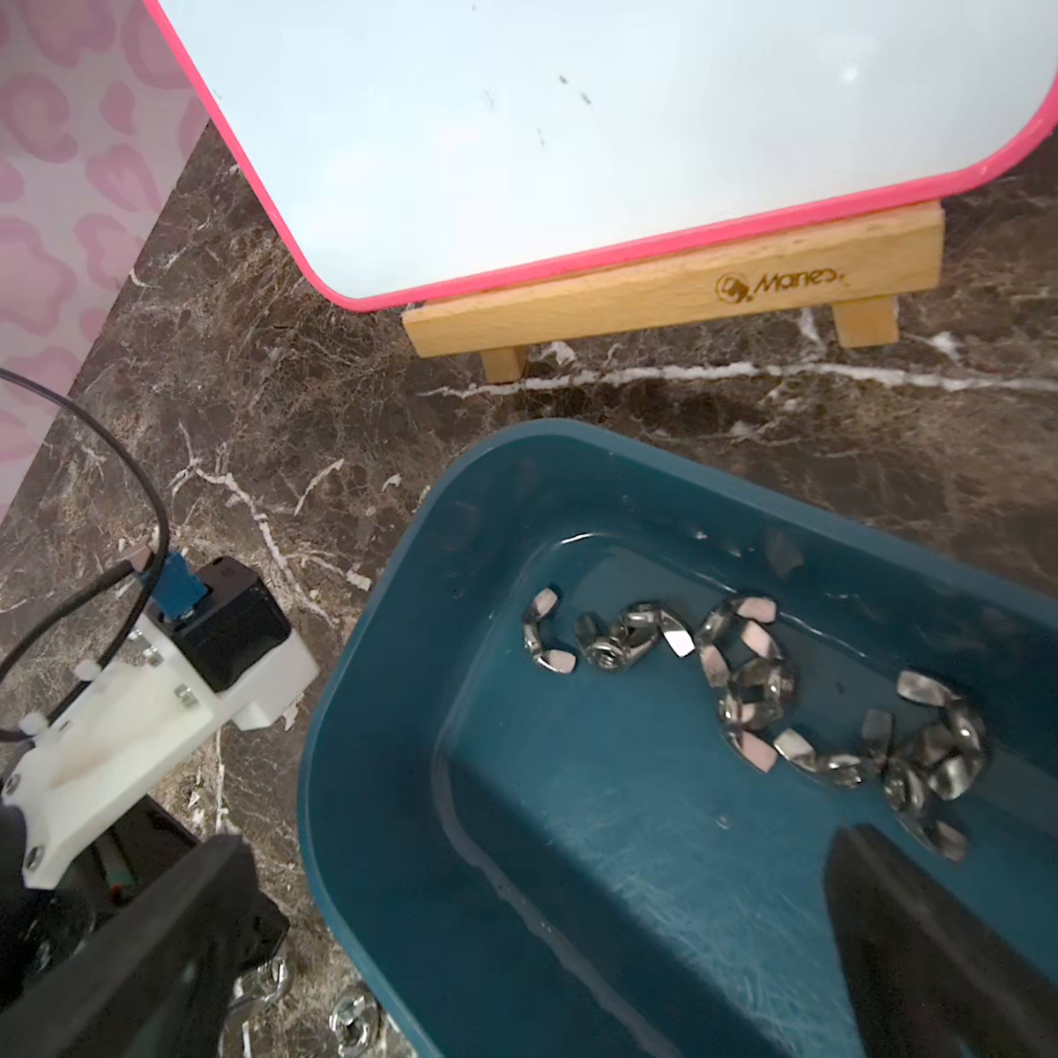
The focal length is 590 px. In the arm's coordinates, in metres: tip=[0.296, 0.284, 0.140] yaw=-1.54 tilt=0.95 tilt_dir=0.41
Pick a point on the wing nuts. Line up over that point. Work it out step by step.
Wing nuts: at (753, 696)
Going straight down, the gripper lands at: (703, 834)
Gap right in the image: about 0.021 m
Gap up in the image: about 0.040 m
Image right, in the arm's axes = (cos(yaw), sin(yaw)) = (cos(-1.54), sin(-1.54)) = (0.031, -1.000)
Image up, in the arm's axes = (-sin(yaw), cos(yaw)) = (1.000, 0.031)
Move = gap right * image right + gap up * image up = 0.021 * (0.031, -1.000) + 0.040 * (1.000, 0.031) = (0.041, -0.020) m
Target = tip + move = (0.296, 0.284) + (0.041, -0.020) = (0.337, 0.264) m
Length of the move = sqrt(0.041^2 + (-0.020)^2) = 0.046 m
Lined up before moving (within 0.02 m)? 0.046 >= 0.02, so no
